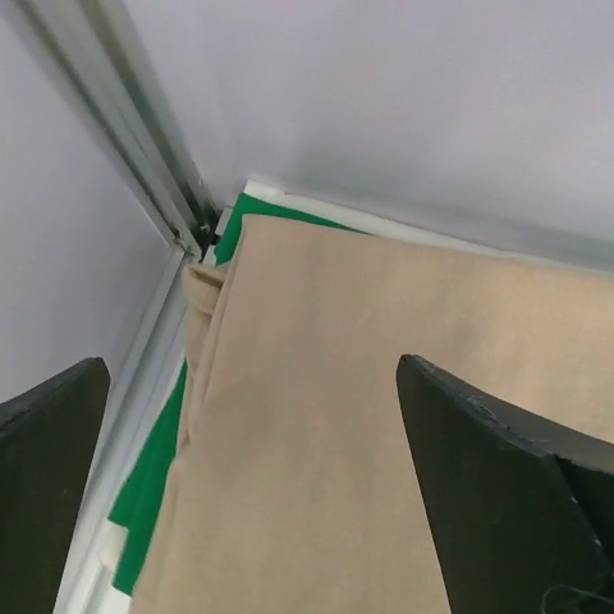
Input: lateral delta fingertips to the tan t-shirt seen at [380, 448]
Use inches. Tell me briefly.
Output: 2.3 inches to the right or so.
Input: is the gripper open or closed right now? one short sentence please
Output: the gripper is open.
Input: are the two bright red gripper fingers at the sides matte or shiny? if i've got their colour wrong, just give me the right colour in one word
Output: black
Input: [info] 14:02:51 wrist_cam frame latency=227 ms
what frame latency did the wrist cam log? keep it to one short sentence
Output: the logged frame latency was 227 ms.
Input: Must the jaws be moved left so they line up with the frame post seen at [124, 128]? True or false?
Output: True
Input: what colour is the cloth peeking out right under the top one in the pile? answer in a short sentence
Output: the cloth under the top one is green.
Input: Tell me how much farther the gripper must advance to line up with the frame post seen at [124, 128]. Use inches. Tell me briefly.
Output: Approximately 5.8 inches.
